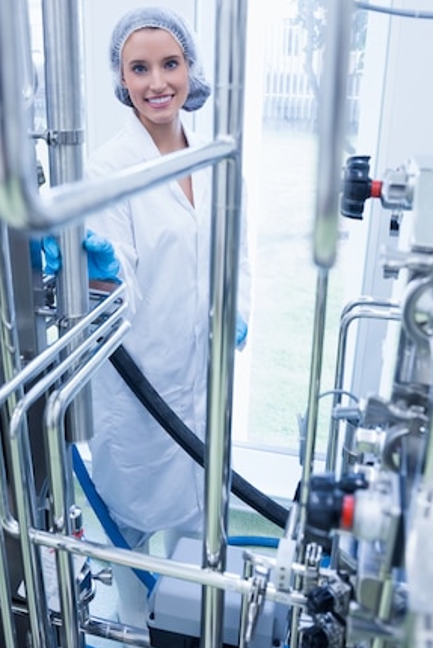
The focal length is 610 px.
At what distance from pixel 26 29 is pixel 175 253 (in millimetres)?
739

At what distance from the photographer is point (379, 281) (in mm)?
1725

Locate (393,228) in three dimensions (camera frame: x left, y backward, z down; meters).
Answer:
(-0.30, -1.04, -0.16)

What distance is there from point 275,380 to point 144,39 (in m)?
1.78

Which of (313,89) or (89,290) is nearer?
(89,290)

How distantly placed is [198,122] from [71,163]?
0.94 meters

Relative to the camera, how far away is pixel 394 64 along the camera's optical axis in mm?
1497

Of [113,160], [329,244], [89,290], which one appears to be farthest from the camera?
[113,160]

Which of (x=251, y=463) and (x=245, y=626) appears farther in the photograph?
(x=251, y=463)

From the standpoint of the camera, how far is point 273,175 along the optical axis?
1984 mm

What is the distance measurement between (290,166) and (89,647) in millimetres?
1529

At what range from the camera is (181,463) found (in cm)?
151

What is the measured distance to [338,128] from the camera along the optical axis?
341 mm

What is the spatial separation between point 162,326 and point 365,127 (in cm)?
77

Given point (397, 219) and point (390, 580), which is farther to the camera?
point (397, 219)

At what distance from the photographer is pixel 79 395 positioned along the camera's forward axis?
956mm

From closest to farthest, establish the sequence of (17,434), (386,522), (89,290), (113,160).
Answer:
(386,522) < (17,434) < (89,290) < (113,160)

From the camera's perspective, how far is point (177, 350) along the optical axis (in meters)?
1.46

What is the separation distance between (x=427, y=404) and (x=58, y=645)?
93cm

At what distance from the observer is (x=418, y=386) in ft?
1.87

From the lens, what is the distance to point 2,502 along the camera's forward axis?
717mm

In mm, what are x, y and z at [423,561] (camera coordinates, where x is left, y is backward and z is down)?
(-138, -418, 159)

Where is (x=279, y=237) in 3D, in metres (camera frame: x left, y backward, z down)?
(-0.23, -2.20, -0.31)
